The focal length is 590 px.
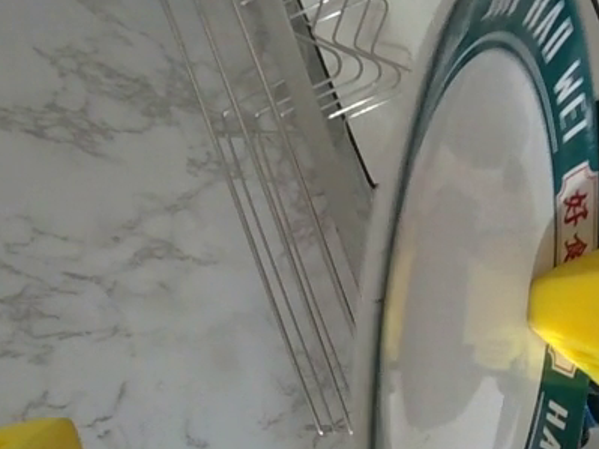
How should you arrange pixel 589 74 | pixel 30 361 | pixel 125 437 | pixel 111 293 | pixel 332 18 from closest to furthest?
pixel 589 74 → pixel 30 361 → pixel 125 437 → pixel 111 293 → pixel 332 18

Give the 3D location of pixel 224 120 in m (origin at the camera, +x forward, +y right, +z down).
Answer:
(0.411, -0.051, -0.070)

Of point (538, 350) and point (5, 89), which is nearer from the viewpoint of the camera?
point (538, 350)

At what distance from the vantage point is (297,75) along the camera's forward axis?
0.509 m

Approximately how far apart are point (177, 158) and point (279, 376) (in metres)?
0.150

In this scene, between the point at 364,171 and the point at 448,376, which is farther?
the point at 364,171

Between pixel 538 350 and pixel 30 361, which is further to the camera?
pixel 30 361

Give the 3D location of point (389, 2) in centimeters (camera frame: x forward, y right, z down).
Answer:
(49.7, 7.5, -18.3)

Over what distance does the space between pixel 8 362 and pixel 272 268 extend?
0.188 metres

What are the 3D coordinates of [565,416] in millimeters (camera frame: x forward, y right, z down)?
(201, 96, 69)

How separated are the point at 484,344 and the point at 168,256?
212 mm

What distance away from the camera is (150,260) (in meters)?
0.325

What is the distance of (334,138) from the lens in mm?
528

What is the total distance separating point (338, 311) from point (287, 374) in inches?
3.28

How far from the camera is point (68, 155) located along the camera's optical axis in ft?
1.011

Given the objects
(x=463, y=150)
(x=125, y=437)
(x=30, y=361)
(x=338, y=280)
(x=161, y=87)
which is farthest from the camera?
(x=338, y=280)

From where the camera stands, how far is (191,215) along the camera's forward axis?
360 millimetres

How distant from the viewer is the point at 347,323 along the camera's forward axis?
448 millimetres

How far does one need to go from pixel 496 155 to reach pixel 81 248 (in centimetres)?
21.1

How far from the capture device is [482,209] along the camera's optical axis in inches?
6.36

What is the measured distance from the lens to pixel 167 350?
1.028ft

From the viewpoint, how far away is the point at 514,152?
0.170 m

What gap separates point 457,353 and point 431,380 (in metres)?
0.015
